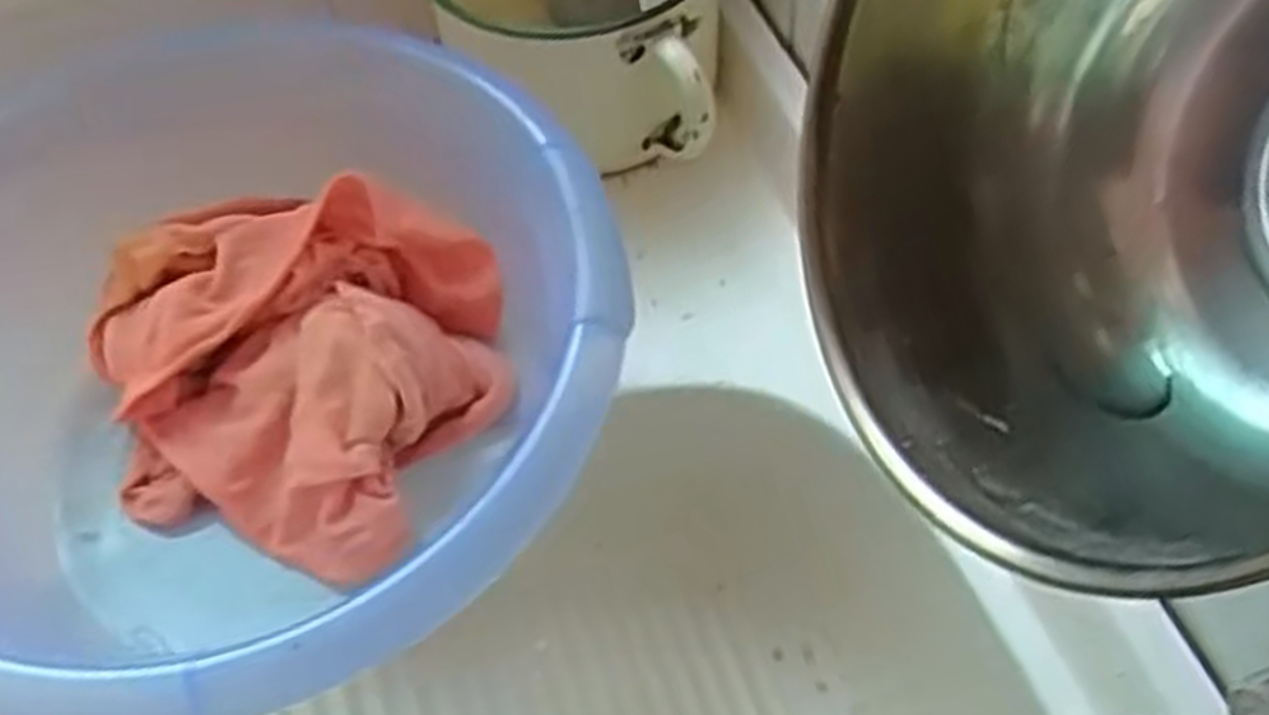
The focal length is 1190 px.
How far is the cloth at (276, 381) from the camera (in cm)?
51.9
